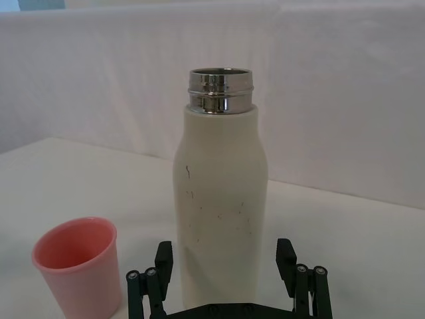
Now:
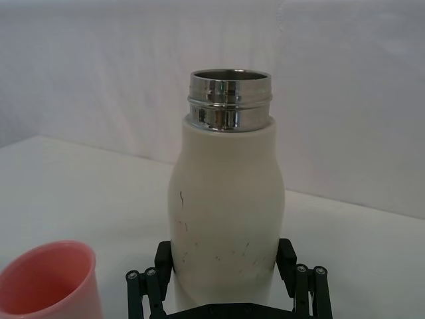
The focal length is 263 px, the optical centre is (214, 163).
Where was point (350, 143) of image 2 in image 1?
[338, 136]
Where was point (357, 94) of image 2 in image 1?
[342, 92]
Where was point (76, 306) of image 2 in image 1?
[103, 265]
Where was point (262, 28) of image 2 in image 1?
[257, 35]
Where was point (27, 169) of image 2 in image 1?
[42, 166]
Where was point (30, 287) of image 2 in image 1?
[63, 254]
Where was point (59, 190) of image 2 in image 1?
[73, 184]
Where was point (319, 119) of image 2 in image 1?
[309, 115]
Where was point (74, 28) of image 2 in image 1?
[86, 36]
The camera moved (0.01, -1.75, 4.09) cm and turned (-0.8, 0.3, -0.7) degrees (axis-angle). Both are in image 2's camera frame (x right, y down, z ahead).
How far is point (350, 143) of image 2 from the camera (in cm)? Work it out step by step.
Same point in image 1: (338, 136)
Lens distortion: small
With the camera's turn undone = (338, 136) rotated by (0.8, -0.3, 0.7) degrees = (337, 134)
Disparity in x = 337 - 350 = -13 px
Pixels from centre = 337 - 214 = 123 px
Depth = (focal length * move right - pixels from centre * move ahead) / disparity = (263 * 0.01 - 123 * 4.09) / (-13) = (2.63 - 503.07) / (-13) = -500.44 / (-13) = 38.5 cm
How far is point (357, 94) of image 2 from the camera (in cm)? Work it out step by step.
Same point in image 1: (342, 92)
Lens distortion: small
With the camera's turn undone = (342, 92) rotated by (0.8, -0.3, 0.7) degrees = (342, 90)
Disparity in x = 342 - 357 = -15 px
Pixels from centre = 342 - 214 = 128 px
Depth = (focal length * move right - pixels from centre * move ahead) / disparity = (263 * 0.01 - 128 * 4.09) / (-15) = (2.63 - 523.52) / (-15) = -520.89 / (-15) = 34.7 cm
